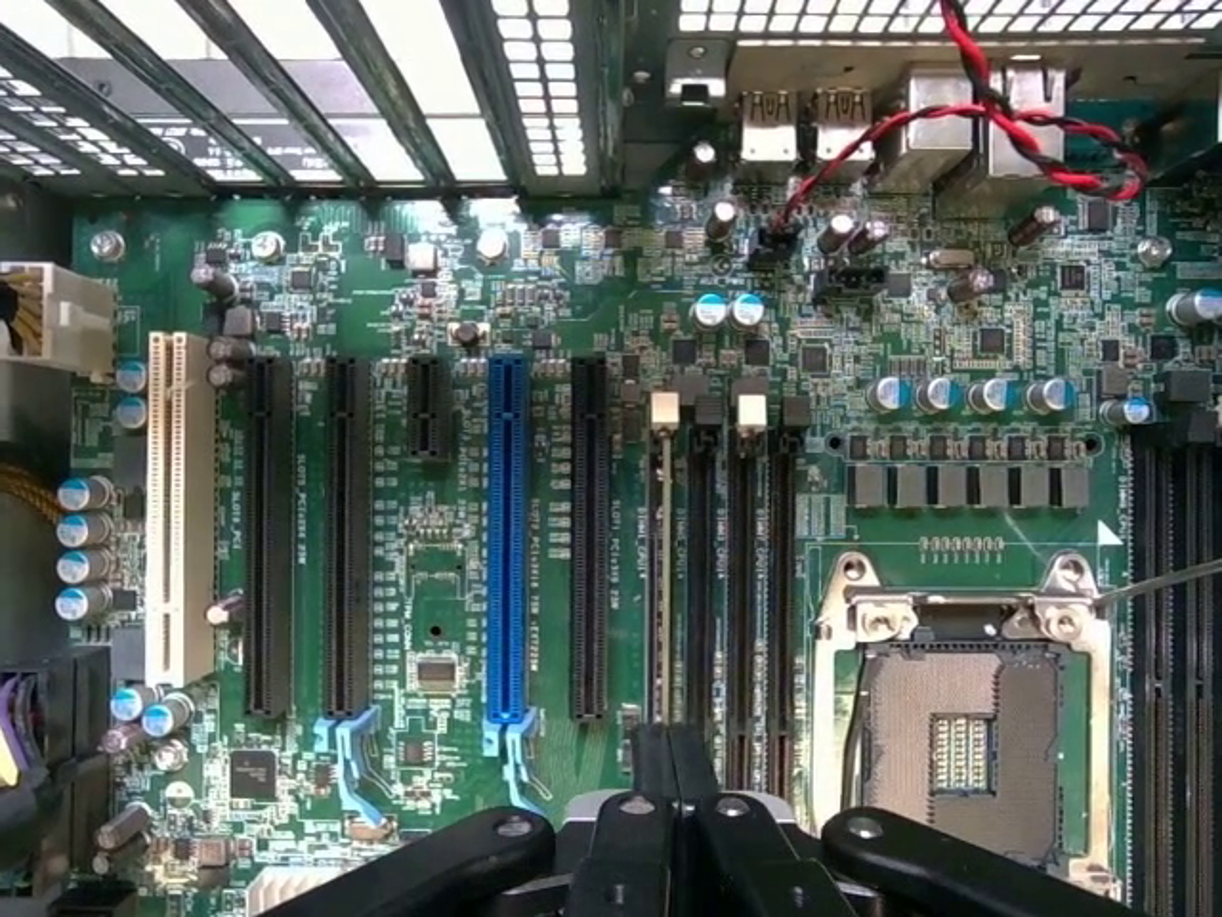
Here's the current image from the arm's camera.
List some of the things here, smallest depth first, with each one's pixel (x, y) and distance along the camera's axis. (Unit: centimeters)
- thin metal rod: [342, 41], 12.6 cm
- thin metal rod: [123, 39], 12.6 cm
- thin metal rod: [146, 140], 16.4 cm
- thin metal rod: [327, 148], 16.9 cm
- white plastic connector: [75, 318], 17.7 cm
- white PCI slot: [180, 558], 17.9 cm
- silver cylindrical capacitor: [1043, 220], 18.1 cm
- silver cylindrical capacitor: [869, 235], 18.2 cm
- black expansion slot: [346, 629], 18.4 cm
- silver cylindrical capacitor: [1203, 306], 18.5 cm
- silver cylindrical capacitor: [75, 604], 18.5 cm
- silver cylindrical capacitor: [1051, 396], 18.5 cm
- silver cylindrical capacitor: [936, 394], 18.5 cm
- silver cylindrical capacitor: [886, 394], 18.6 cm
- black expansion slot: [589, 375], 18.6 cm
- silver cylindrical capacitor: [709, 312], 18.6 cm
- blue expansion slot: [508, 373], 18.6 cm
- silver cylindrical capacitor: [90, 491], 18.6 cm
- black memory slot: [270, 469], 18.7 cm
- silver cylindrical capacitor: [134, 818], 18.9 cm

